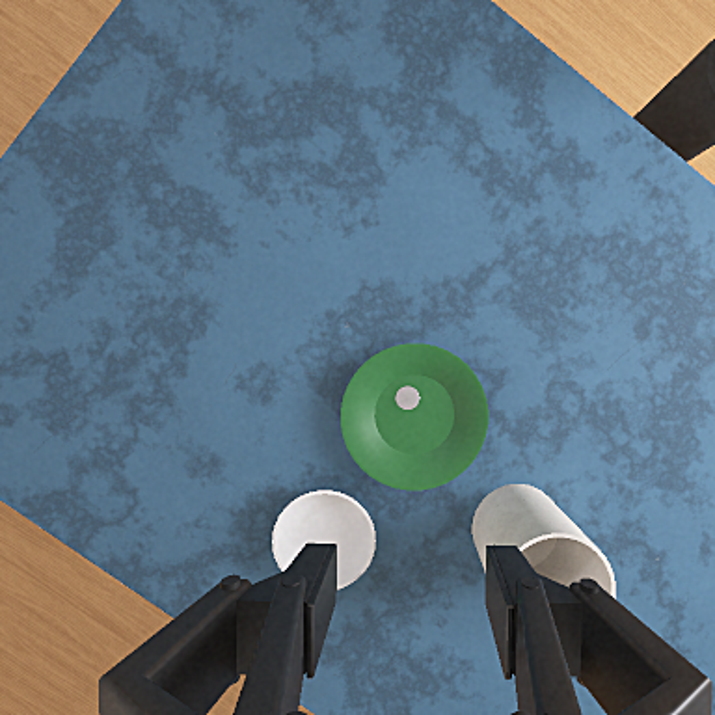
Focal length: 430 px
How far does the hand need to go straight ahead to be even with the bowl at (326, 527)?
Moving straight along its axis, the tool tip reaches the level of the bowl at (326, 527) after 284 mm.

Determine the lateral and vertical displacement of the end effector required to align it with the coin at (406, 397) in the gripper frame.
You point straight at the coin at (406, 397) after moving 7 mm to the left and 15 mm up.

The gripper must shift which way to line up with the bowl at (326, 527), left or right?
To grasp the bowl at (326, 527), the jaws have to slide left.

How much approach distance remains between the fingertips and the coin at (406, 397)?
Only counting the approach direction, the coin at (406, 397) is forward of the fingertip plane by 286 mm.

